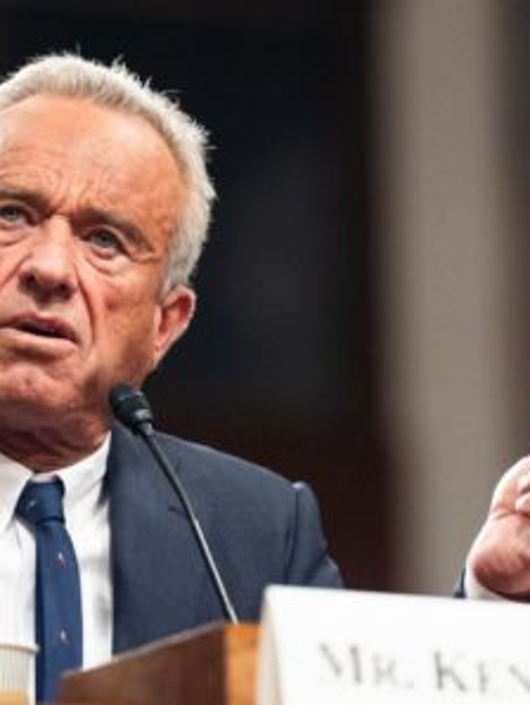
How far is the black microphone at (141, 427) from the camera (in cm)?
474.6
